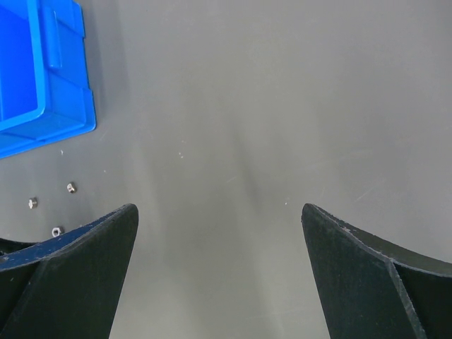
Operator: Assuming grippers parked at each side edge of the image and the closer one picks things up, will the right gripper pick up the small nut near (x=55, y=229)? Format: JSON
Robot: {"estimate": "no"}
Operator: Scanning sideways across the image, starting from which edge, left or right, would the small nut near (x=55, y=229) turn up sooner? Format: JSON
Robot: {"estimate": "left"}
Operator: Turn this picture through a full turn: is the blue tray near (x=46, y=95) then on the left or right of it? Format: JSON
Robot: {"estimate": "left"}
